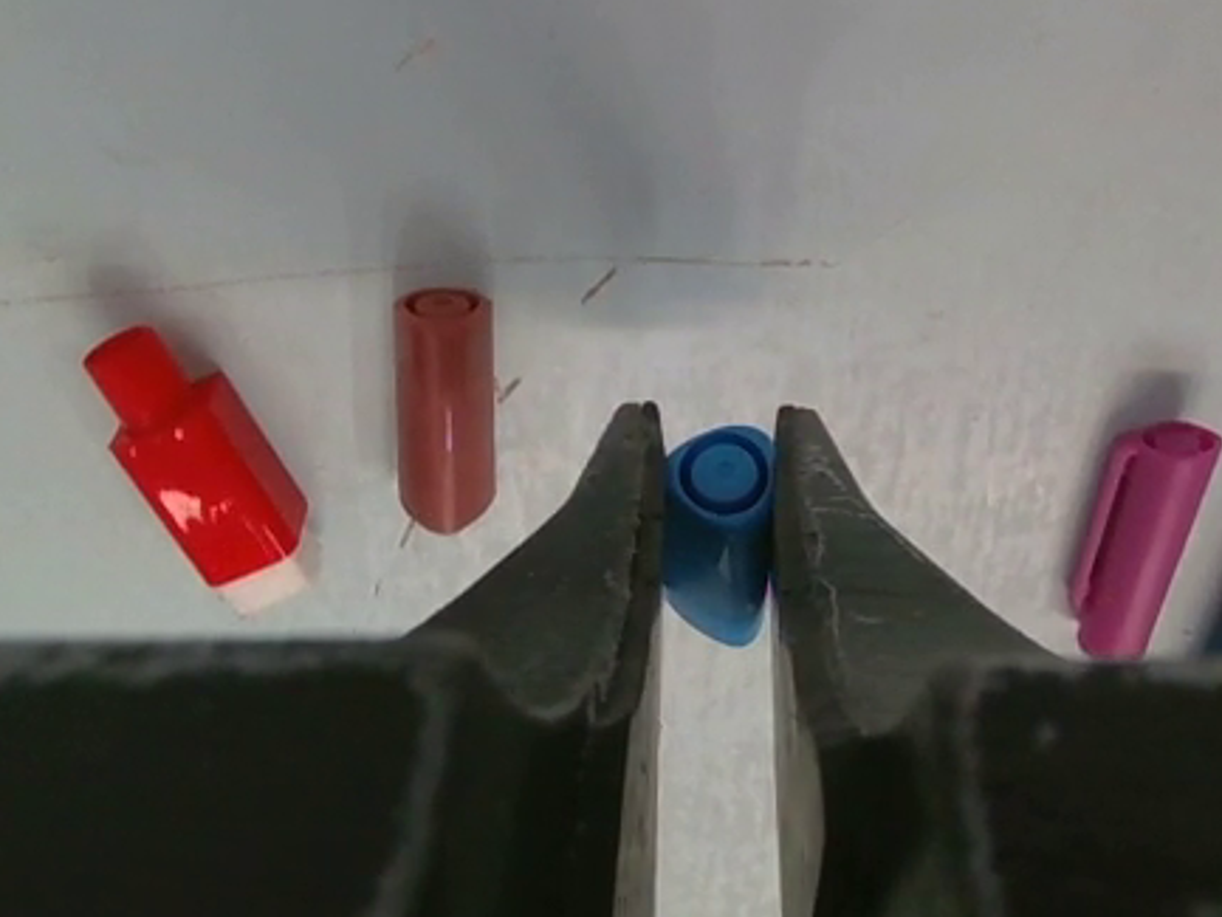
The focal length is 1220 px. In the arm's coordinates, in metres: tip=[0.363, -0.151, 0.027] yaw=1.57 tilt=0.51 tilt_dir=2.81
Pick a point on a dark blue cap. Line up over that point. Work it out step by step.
Dark blue cap: at (715, 500)
Spot straight below the gripper: (700, 362)
Error right in the picture ~ -0.006 m
Error up in the picture ~ 0.007 m (as if seen from straight overhead; perspective puts the point's pixel below the landing spot)
Picture right, in the arm's axes = (cos(yaw), sin(yaw)) = (cos(1.57), sin(1.57)) = (0.001, 1.000)
Picture up, in the arm's axes = (-sin(yaw), cos(yaw)) = (-1.000, 0.001)
Move = error right * picture right + error up * picture up = -0.006 * (0.001, 1.000) + 0.007 * (-1.000, 0.001) = (-0.007, -0.006) m
Target = tip + move = (0.363, -0.151) + (-0.007, -0.006) = (0.356, -0.157) m
Distance to move = sqrt((-0.007)**2 + (-0.006)**2) = 0.009 m
Lined up to begin with (within 0.02 m)? 0.009 < 0.02, so yes
